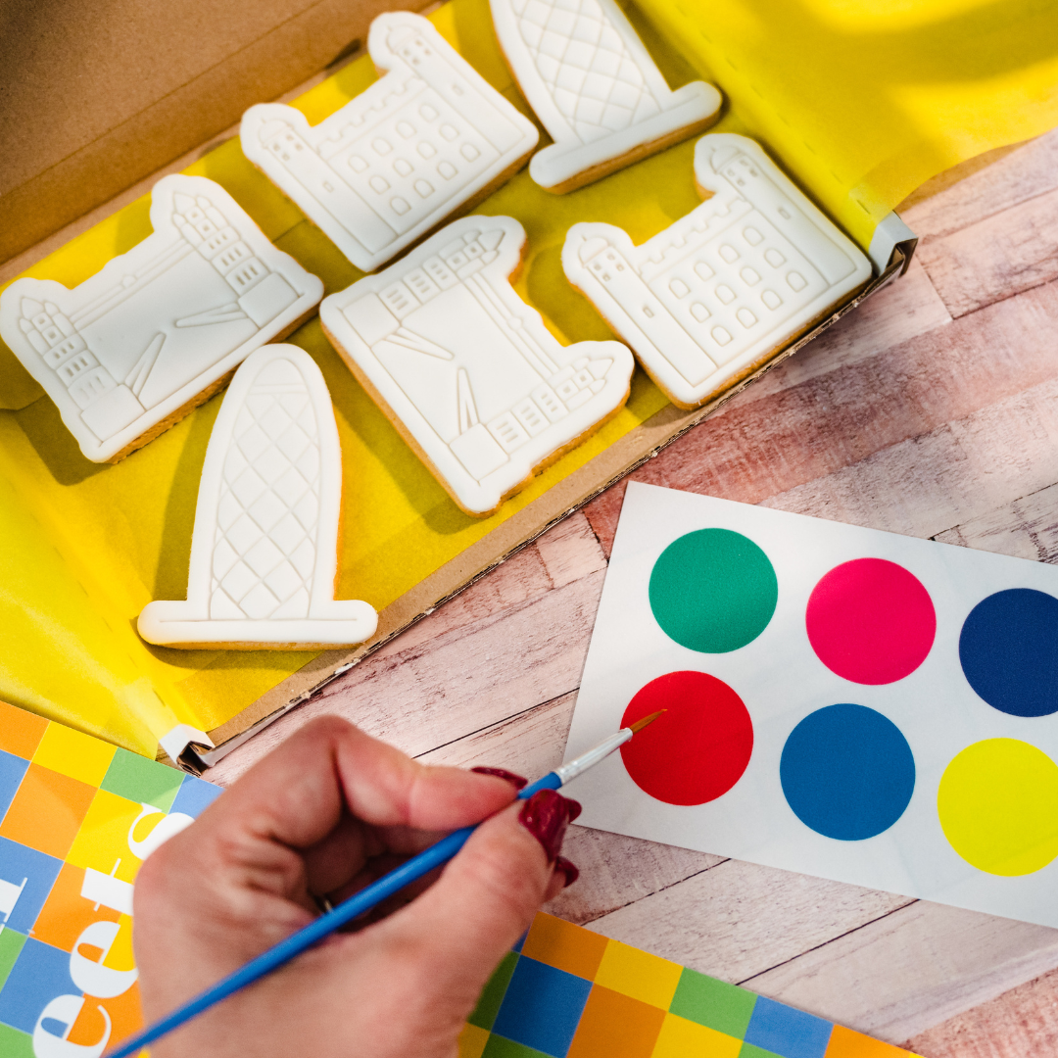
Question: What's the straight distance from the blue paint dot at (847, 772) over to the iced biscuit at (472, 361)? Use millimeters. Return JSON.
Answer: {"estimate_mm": 151}

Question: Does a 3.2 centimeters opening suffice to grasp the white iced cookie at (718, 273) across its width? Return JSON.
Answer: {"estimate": false}

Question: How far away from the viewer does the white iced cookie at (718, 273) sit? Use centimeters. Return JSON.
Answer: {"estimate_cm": 34.1}

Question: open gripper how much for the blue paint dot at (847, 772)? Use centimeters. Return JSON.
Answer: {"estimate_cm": 3.7}

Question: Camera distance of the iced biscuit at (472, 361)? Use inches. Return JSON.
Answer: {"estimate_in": 13.5}

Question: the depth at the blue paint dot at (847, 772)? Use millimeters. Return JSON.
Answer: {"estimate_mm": 329}

